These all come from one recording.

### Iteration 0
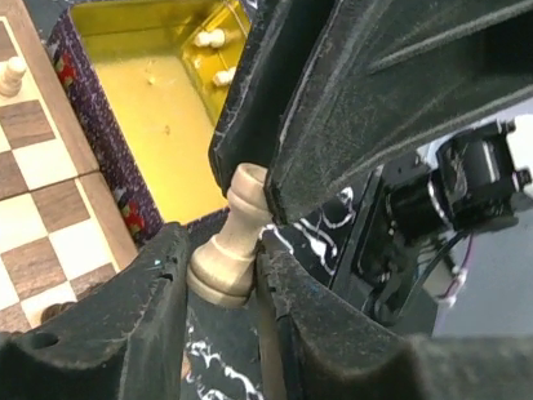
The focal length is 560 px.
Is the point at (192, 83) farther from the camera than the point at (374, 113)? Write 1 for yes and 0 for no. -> 1
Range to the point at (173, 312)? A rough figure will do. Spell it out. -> ten centimetres

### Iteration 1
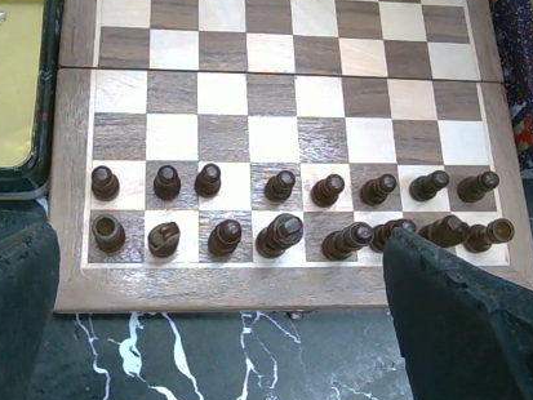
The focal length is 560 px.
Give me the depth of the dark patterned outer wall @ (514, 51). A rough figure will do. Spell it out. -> thirty-eight centimetres
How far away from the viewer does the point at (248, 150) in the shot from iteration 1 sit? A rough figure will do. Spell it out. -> thirty-three centimetres
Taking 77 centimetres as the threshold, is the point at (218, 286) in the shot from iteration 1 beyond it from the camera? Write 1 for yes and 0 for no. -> 0
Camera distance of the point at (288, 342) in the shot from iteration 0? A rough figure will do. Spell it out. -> eight centimetres
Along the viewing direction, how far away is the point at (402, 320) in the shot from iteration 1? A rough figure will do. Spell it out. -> fourteen centimetres
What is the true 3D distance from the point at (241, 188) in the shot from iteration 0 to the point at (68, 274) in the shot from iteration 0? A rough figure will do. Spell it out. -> twenty-four centimetres
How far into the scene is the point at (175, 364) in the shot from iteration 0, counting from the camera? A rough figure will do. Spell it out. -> ten centimetres
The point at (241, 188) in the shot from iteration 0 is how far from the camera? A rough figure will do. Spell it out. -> twelve centimetres
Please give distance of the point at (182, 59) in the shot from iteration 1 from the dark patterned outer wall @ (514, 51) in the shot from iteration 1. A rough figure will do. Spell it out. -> twenty-two centimetres
